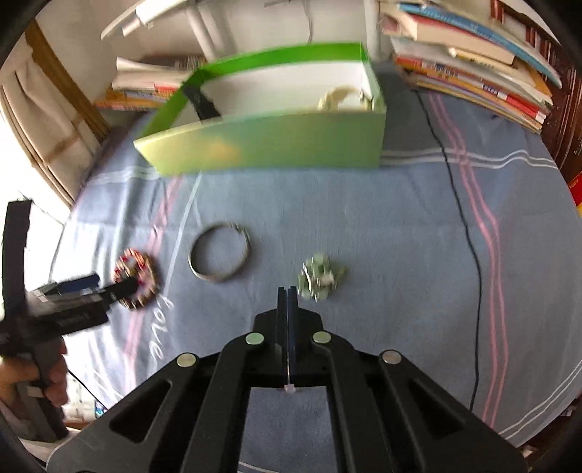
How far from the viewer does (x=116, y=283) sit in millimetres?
151

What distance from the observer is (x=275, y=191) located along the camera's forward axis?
0.719 feet

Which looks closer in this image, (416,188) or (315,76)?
(416,188)

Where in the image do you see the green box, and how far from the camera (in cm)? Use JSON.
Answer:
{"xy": [269, 146], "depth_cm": 20.1}

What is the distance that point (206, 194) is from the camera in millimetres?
240

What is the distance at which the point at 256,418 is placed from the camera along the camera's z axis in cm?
13.2

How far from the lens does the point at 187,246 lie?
0.704 feet

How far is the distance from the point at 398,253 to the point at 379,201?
5.2cm

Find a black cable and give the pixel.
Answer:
(469, 240)

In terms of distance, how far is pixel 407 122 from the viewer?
223mm

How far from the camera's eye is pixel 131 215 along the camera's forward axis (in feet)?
0.847

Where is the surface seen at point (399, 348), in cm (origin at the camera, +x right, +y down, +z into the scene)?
(8.2, 8.3, 13.6)

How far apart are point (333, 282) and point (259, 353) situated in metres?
0.098

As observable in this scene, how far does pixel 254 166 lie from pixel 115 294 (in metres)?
0.189

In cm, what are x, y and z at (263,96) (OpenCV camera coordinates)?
(-3.9, -21.8, 30.0)

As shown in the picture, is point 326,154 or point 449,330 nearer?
point 449,330

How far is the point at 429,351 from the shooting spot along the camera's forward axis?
12.8cm

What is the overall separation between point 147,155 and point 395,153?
29.1 centimetres
